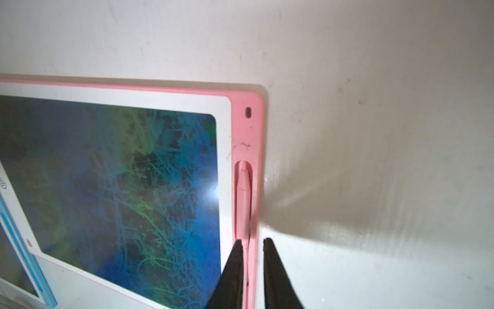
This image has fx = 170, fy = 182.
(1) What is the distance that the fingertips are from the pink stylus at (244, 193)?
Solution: My estimate: 30 mm.
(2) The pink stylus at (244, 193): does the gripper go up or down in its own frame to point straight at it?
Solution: Go up.
